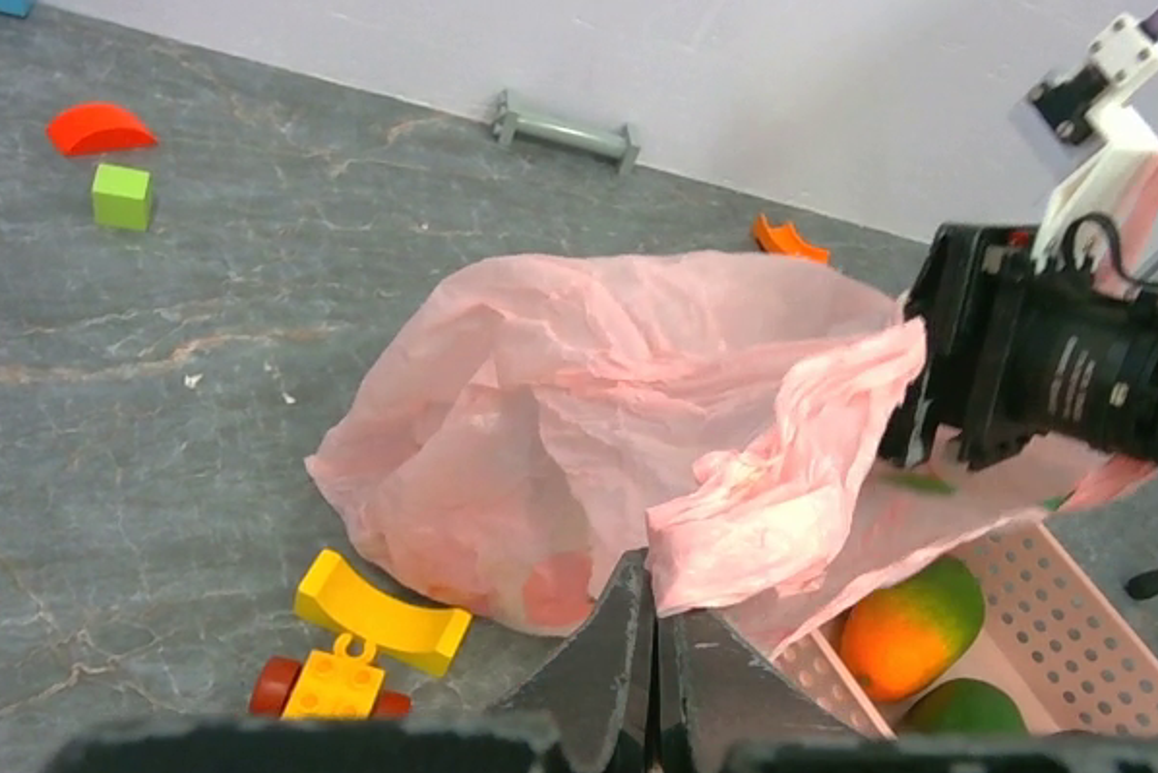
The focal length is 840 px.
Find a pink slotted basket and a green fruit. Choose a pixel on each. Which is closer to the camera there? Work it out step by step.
Pink slotted basket: pixel (1058, 649), depth ≈ 52.4 cm
Green fruit: pixel (967, 708), depth ≈ 43.9 cm
Comparison: 43.9 < 52.4
Answer: green fruit
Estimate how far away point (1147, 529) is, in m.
0.72
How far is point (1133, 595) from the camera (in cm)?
65.3
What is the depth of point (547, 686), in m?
0.09
